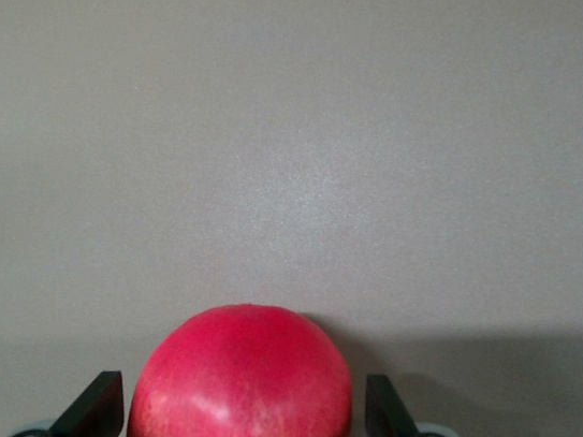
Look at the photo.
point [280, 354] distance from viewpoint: 12 cm
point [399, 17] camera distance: 19 cm
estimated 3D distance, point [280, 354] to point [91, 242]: 14 cm
